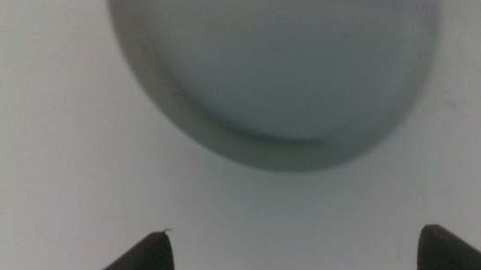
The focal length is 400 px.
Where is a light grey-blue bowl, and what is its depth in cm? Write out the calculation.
Position in the image: (277, 68)
Edges: (140, 84), (423, 84)
Apparent size = 423 - 140 = 283 px
Real size ≈ 17.9 cm
Distance from the camera = focal length · real size / apparent size = 400 · 17.9 / 283 = 25.3 cm
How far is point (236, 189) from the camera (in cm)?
23.7
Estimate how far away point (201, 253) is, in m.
0.23
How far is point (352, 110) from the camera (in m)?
0.25
